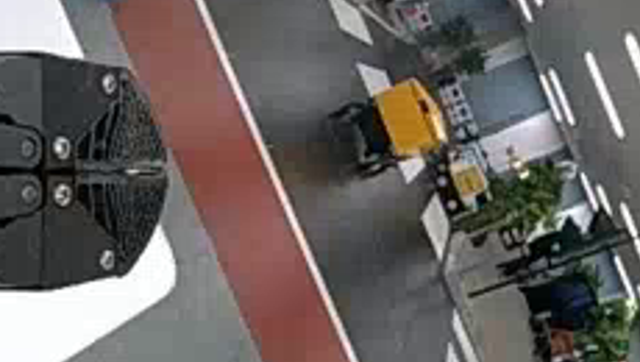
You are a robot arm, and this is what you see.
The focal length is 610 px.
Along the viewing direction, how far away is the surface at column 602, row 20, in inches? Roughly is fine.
255 inches.
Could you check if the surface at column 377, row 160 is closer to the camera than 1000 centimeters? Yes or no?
Yes.
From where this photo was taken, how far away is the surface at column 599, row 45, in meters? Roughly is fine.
7.17 meters.
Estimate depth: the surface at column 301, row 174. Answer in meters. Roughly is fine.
3.65 meters.
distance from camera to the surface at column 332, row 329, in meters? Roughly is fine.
3.15 meters.
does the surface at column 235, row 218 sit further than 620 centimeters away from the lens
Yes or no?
No.
